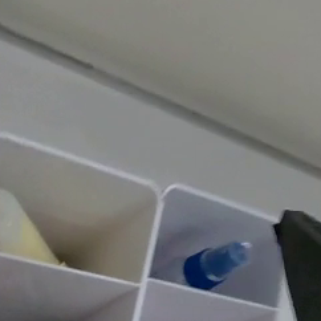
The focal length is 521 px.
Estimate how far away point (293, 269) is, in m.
0.138
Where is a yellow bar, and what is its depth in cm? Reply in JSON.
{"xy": [20, 226], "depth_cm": 23.7}
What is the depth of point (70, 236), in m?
0.305
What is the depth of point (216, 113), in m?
0.575
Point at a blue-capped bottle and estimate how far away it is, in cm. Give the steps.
Location: (215, 263)
Edges: (212, 249), (225, 279)
Apparent size = √((225 − 212)² + (279 − 249)²) = 33 px
True size ≈ 1.9 cm
Distance = focal length × true size / apparent size = 521 × 1.9 / 33 = 30.0 cm
